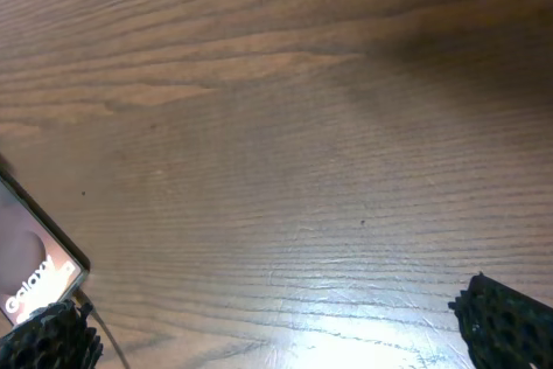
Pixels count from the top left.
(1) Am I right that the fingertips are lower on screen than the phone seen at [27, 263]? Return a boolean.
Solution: True.
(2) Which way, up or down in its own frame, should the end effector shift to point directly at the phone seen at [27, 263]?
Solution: The gripper should go down.
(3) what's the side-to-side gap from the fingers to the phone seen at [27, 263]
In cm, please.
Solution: Something like 21 cm to the left.
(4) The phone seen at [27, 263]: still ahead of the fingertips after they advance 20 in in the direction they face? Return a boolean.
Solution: false
